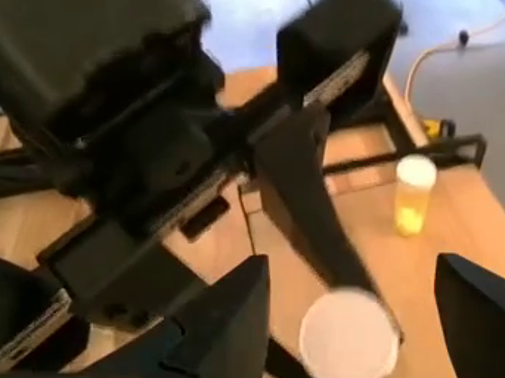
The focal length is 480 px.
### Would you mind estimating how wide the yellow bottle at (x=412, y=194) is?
The yellow bottle at (x=412, y=194) is roughly 2.4 centimetres across.

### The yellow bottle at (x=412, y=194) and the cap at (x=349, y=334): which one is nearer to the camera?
The nearer to the camera, of the yellow bottle at (x=412, y=194) and the cap at (x=349, y=334), is the cap.

